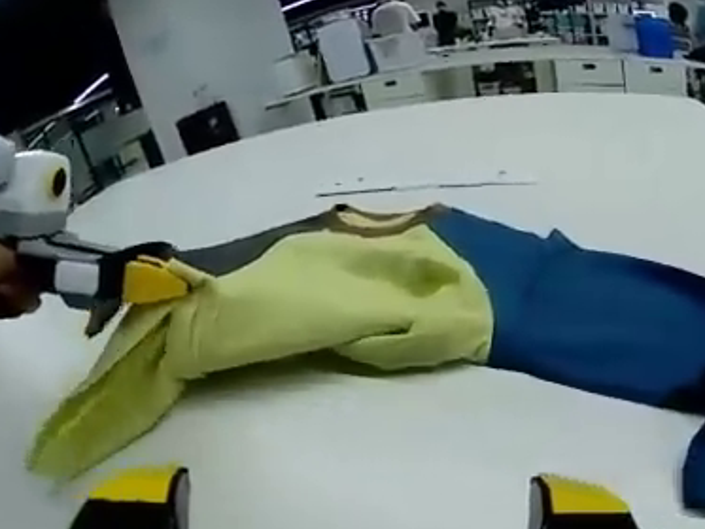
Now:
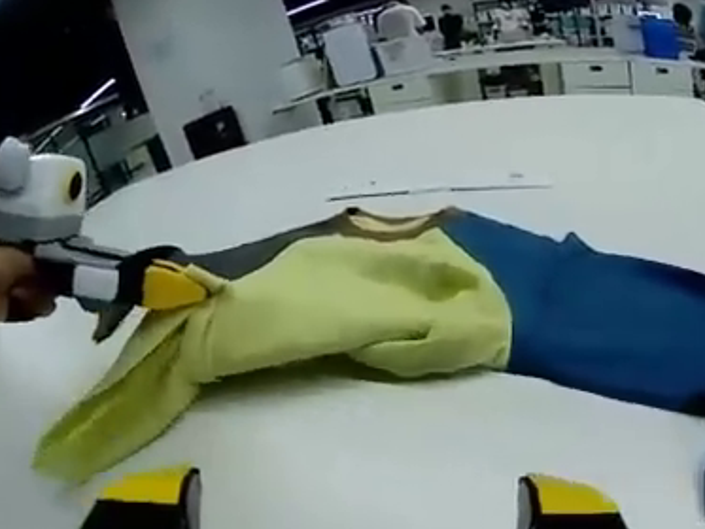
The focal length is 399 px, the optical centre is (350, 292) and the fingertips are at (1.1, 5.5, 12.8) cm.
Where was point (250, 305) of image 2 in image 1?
[237, 300]
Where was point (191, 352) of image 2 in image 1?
[177, 347]
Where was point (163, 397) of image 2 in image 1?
[150, 393]
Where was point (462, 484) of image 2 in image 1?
[444, 477]
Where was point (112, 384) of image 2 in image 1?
[98, 379]
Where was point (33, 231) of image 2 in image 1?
[16, 227]
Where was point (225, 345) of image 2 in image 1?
[211, 341]
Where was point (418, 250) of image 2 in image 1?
[403, 245]
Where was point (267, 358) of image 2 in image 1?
[254, 353]
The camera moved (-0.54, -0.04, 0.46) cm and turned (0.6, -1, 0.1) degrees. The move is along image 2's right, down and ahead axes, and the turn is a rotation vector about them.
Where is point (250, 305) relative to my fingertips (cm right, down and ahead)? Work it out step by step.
Match in image 1: (237, 300)
Lens distortion: small
Corrected for the turn = (237, 300) rotated by (-0.6, 1, -0.1) degrees = (244, 304)
Parallax in x = 244 - 250 = -6 px, too small to triangulate
Depth by eye ≈ 26.5 cm
Right of the camera ≈ -6.8 cm
Down from the camera ≈ 0.9 cm
From the fingertips = (right, down, depth) - fingertips = (-6.8, 0.9, 26.5) - (1.1, 5.5, 12.8) = (-7.9, -4.6, 13.7) cm
Between the fingers? no
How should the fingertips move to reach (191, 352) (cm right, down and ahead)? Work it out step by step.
Match in image 1: (177, 347)
Lens distortion: small
Corrected for the turn = (177, 347) rotated by (-0.6, 1, -0.1) degrees = (185, 351)
Parallax in x = 185 - 191 = -6 px, too small to triangulate
Depth by eye ≈ 25.5 cm
Right of the camera ≈ -10.8 cm
Down from the camera ≈ 4.1 cm
From the fingertips = (right, down, depth) - fingertips = (-10.8, 4.1, 25.5) - (1.1, 5.5, 12.8) = (-11.9, -1.4, 12.7) cm
Between the fingers? no
